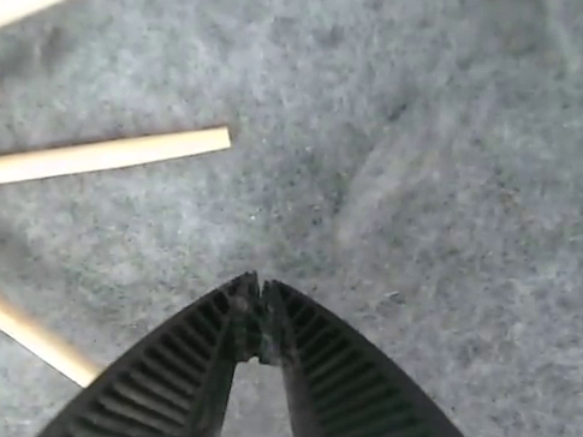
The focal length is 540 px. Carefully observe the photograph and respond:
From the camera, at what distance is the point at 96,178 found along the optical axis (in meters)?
0.12

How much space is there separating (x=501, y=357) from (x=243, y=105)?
0.09 m

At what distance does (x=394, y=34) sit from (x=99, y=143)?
6.8cm

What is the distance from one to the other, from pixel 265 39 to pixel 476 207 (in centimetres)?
6.0

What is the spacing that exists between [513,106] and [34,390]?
13.1cm

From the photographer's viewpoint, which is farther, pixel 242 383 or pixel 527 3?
pixel 242 383

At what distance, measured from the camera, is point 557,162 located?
0.393 feet

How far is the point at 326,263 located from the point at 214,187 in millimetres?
31

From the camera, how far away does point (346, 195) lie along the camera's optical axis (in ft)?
0.40

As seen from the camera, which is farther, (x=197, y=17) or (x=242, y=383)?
(x=242, y=383)

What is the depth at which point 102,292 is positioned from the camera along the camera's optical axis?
0.13 meters

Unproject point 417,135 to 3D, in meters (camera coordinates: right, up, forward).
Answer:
(0.028, 0.018, 0.119)

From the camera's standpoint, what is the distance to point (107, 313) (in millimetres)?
130

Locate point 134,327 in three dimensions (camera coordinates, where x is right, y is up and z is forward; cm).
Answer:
(-3.8, -2.6, 13.1)

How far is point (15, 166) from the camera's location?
11.8 centimetres

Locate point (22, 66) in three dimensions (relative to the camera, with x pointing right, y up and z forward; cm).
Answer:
(-5.7, 3.2, 11.5)

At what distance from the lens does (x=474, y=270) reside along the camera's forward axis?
12.6 cm

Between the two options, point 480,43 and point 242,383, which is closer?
point 480,43

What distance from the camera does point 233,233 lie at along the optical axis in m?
0.12

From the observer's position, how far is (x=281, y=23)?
113mm
